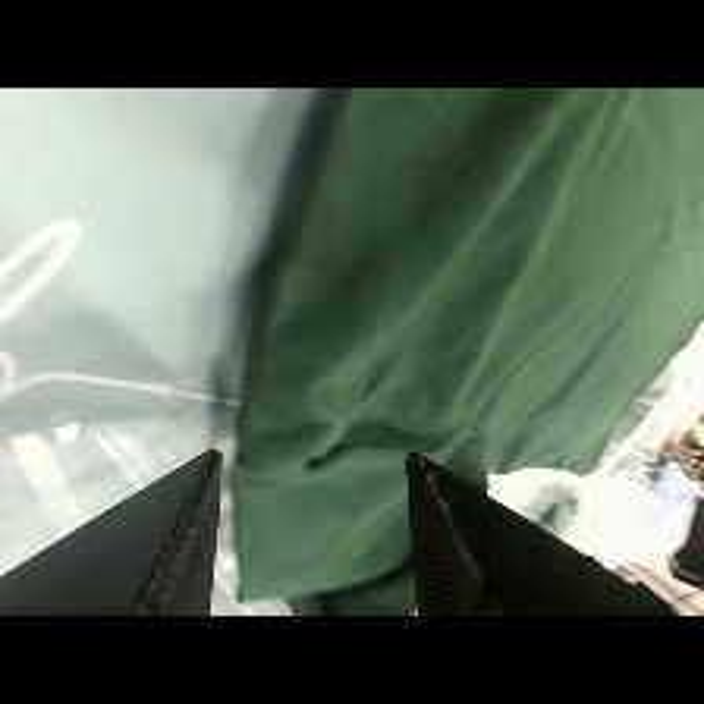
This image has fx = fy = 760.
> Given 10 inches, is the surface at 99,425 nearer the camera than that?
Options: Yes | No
Yes
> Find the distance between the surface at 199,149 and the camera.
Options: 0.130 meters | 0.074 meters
0.130 meters
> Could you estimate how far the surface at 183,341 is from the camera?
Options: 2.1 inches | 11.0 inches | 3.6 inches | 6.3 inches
6.3 inches
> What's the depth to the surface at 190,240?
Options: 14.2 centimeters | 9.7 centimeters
14.2 centimeters
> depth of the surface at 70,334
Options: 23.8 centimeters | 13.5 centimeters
13.5 centimeters
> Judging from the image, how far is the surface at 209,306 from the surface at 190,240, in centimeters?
1.9 centimeters.
